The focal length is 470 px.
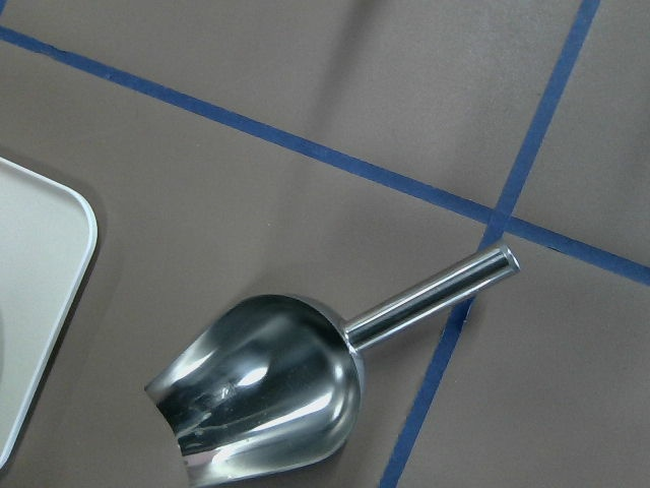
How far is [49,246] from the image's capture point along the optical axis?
333 millimetres

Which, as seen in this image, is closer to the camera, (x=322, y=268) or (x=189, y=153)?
(x=322, y=268)

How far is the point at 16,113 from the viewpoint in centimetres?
34.9

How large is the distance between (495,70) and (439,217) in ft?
0.315

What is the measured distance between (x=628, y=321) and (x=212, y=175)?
0.269 m

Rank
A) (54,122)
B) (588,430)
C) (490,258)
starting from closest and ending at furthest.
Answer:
(490,258)
(588,430)
(54,122)

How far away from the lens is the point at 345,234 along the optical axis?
0.299m

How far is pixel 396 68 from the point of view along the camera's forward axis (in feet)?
0.982

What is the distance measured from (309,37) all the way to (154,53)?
11.1 centimetres

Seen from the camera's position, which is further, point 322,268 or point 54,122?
point 54,122

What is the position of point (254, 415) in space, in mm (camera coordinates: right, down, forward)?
(-44, 105, 285)

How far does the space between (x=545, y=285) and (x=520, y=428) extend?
8.5cm

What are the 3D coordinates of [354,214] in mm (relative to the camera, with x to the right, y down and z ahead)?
(18, -18, 299)

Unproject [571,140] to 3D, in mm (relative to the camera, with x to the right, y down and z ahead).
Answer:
(145, -60, 278)

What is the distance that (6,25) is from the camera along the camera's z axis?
355 millimetres

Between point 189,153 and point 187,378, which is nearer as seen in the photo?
point 187,378

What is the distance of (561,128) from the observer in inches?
10.99

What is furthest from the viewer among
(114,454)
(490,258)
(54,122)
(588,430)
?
(54,122)

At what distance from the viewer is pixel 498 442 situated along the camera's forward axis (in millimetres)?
275

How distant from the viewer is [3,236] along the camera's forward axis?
0.341m

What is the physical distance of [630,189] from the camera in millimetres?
271

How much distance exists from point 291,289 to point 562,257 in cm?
16.4

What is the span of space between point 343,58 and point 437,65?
6.0cm
